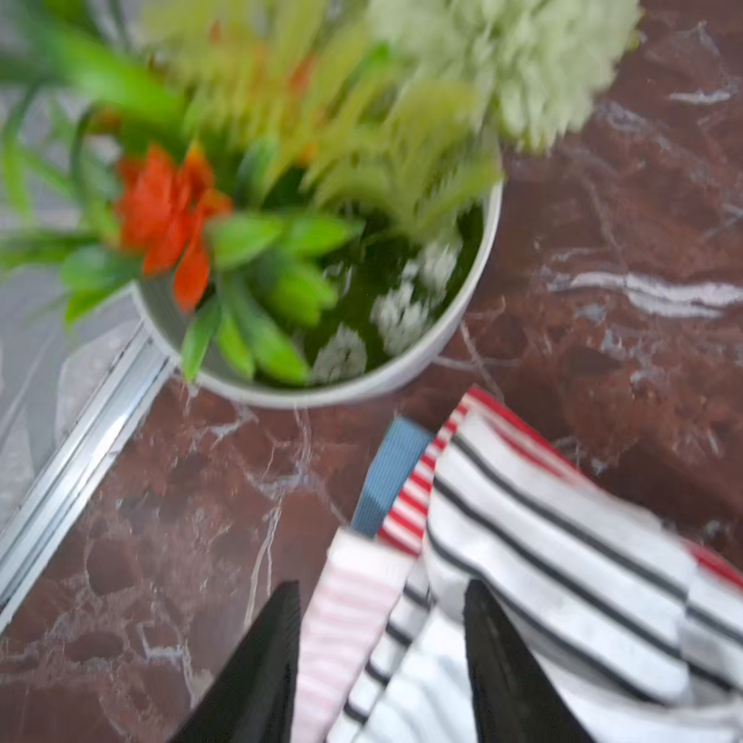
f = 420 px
From the hand's current position, the potted plant at [302, 257] is to the left.
Along where the gripper points, the separation between its tips and the potted plant at [302, 257] is 0.041 m.
The up/down move of the end effector in its own frame that lines it up with the potted plant at [302, 257] is 0.065 m up.
